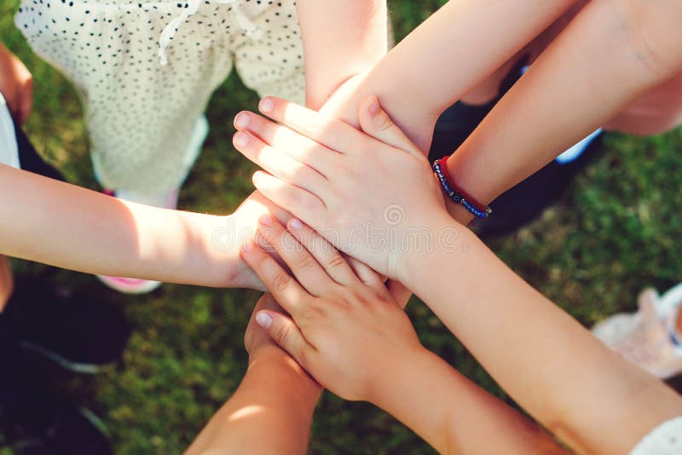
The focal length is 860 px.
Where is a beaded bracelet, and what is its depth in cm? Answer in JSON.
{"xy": [459, 192], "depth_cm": 52.2}
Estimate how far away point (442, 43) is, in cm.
48.5
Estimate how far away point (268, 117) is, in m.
0.53
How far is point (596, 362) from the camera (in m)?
0.42
